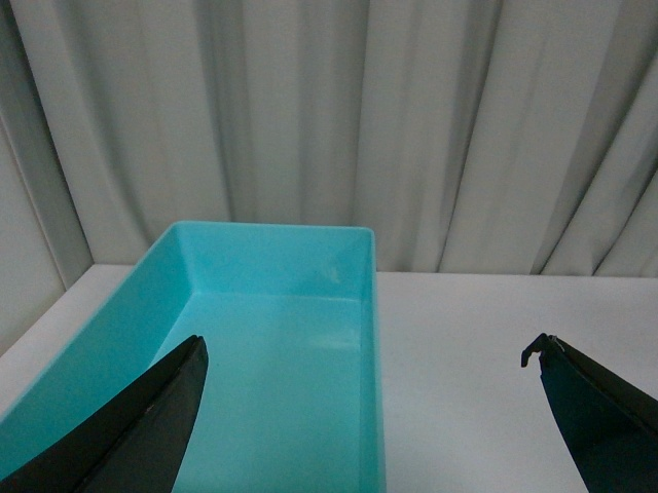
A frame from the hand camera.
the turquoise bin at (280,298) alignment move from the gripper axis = left 2.8 in; down 9.7 in
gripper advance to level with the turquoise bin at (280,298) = 13.9 in
